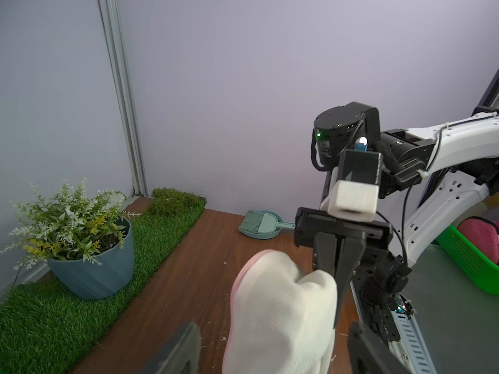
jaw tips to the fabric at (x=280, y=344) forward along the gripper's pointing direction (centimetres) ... 1.6
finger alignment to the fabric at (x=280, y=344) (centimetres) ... right 0.5 and down 3.8
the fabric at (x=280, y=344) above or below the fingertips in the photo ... below
